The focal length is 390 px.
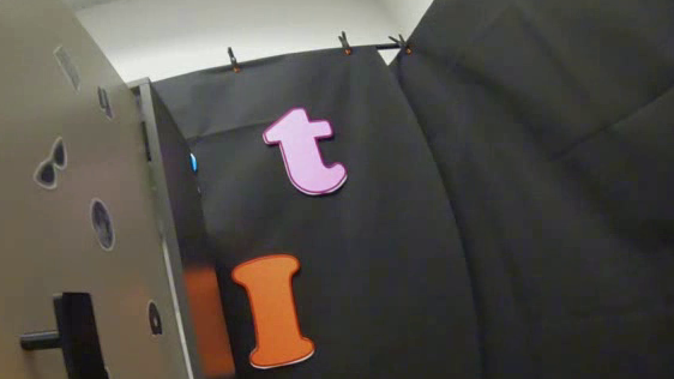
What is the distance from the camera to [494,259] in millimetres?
1104

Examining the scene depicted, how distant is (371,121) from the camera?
1.336m

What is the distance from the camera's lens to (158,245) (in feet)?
1.544

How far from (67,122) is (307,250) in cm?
87.1

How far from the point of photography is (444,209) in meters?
1.247

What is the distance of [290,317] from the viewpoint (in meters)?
0.985

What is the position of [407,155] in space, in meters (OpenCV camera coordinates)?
(0.245, -0.135, 1.307)

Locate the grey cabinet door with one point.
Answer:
(43, 293)

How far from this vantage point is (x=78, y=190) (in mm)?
249

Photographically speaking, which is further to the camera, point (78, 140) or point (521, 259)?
point (521, 259)

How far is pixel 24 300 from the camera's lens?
136 mm

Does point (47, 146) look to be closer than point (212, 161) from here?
Yes

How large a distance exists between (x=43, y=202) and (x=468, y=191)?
1.210 metres

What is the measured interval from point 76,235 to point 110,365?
0.114 m

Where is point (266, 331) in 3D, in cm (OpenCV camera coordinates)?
(-17.4, 43.0, 95.2)

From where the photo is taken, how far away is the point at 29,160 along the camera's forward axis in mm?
183

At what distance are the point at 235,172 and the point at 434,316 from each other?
0.774 meters

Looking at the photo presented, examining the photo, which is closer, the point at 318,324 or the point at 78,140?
the point at 78,140
